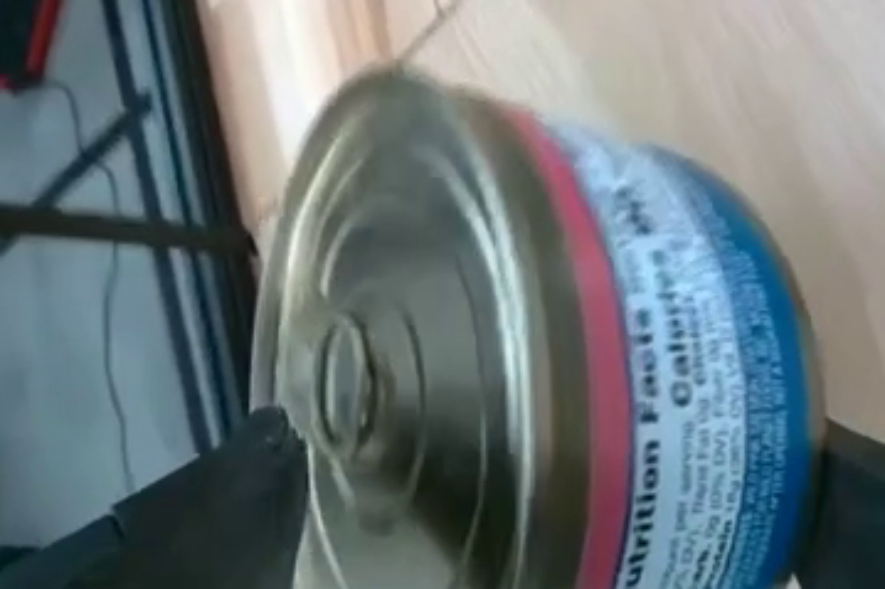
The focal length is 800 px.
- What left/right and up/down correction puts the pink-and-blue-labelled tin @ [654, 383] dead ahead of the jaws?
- The offset is 1.1 centimetres to the right and 1.8 centimetres up.
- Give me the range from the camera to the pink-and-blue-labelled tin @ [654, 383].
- 8.9 centimetres from the camera.
